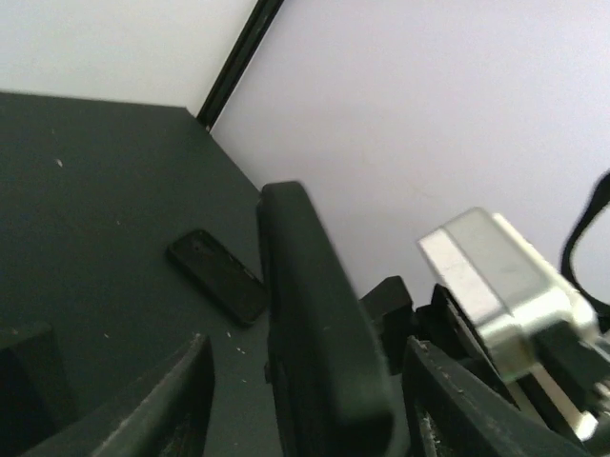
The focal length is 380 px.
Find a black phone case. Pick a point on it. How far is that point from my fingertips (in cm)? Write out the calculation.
Where the fingertips would meet: at (308, 360), depth ≈ 9.6 cm
Black phone case: at (197, 252), depth ≈ 50.7 cm
Forward = object depth − fingertip depth = 50.7 − 9.6 = 41.1 cm
Right of the fingertips ≈ -14.7 cm
Down from the fingertips ≈ -0.4 cm
Total distance = √(forward² + right² + down²) = √(41.1² + (-14.7)² + (-0.4)²) = 43.7 cm
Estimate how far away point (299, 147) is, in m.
0.71
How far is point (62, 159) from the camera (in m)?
0.48
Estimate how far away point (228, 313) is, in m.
0.47
